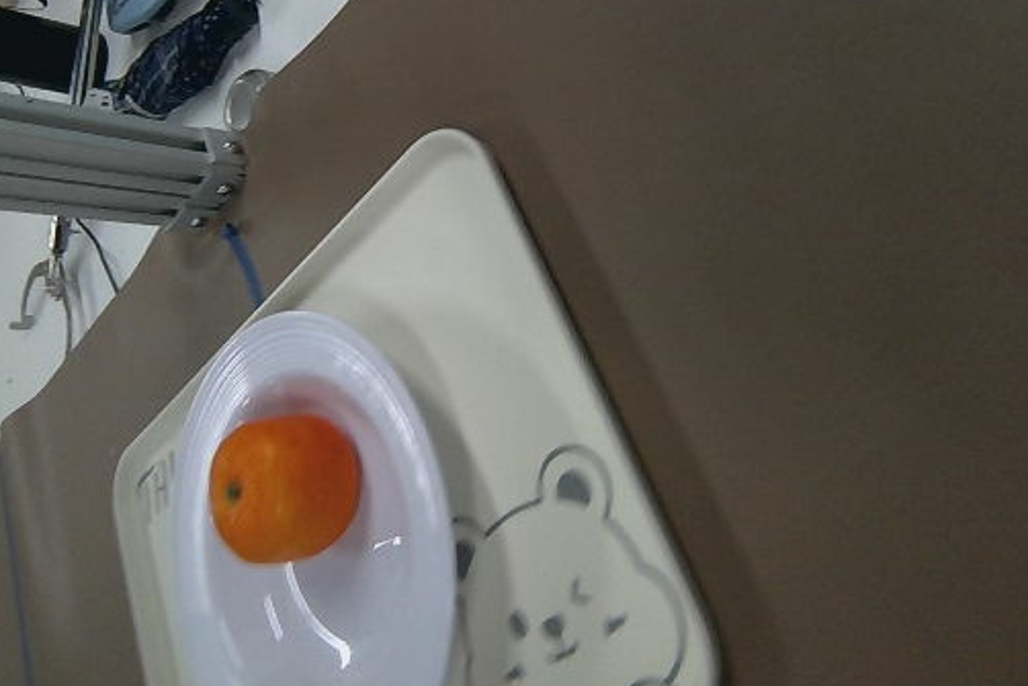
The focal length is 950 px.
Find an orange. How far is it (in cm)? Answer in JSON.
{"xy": [285, 474], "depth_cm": 43.4}
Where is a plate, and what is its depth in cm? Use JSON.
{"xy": [334, 637], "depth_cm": 47.0}
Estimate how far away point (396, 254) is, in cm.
46.4
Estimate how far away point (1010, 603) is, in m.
0.265
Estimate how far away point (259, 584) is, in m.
0.516
